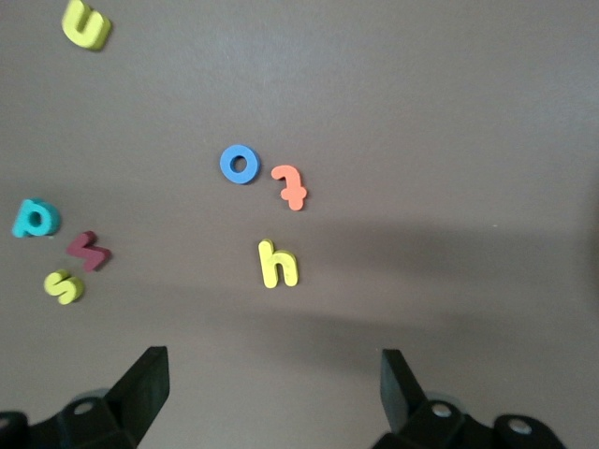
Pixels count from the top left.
[INFO] point 187,14 z distance from camera (mm): 227
[INFO] range to point 345,284 (mm): 253
[INFO] measured depth of point 460,394 (mm): 261
[INFO] measured depth of point 149,168 (mm): 250
[INFO] lens-to-point 439,123 distance (mm): 225
[INFO] point 39,336 range from camera (mm): 288
